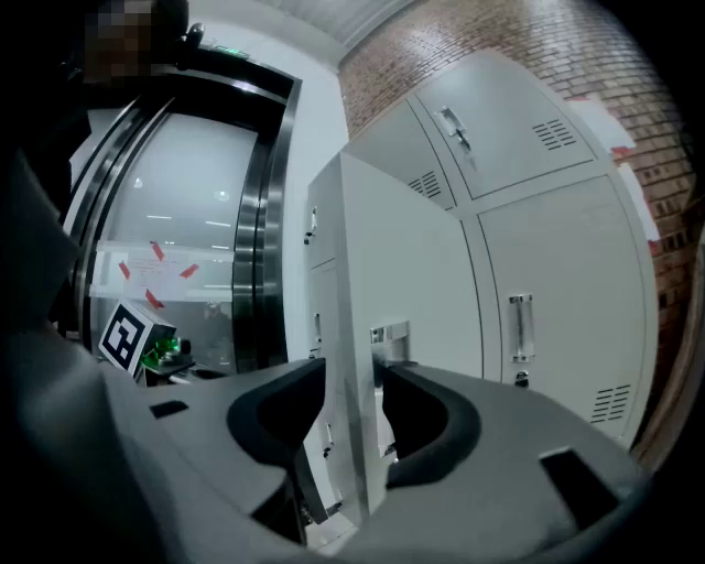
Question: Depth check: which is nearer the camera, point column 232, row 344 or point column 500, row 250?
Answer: Point column 500, row 250.

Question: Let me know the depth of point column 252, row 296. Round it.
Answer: 71 cm.

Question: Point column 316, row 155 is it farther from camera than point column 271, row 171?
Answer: Yes.

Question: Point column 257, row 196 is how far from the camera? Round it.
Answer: 80 cm.

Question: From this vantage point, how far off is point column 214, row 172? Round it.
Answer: 70 cm.

